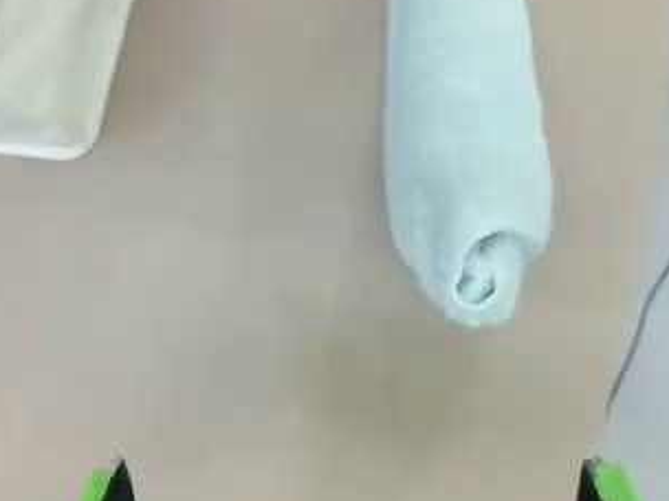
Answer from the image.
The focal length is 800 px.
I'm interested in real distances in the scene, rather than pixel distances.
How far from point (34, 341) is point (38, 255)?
approx. 0.049m

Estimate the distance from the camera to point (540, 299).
approx. 0.425m

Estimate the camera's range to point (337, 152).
approx. 0.429m

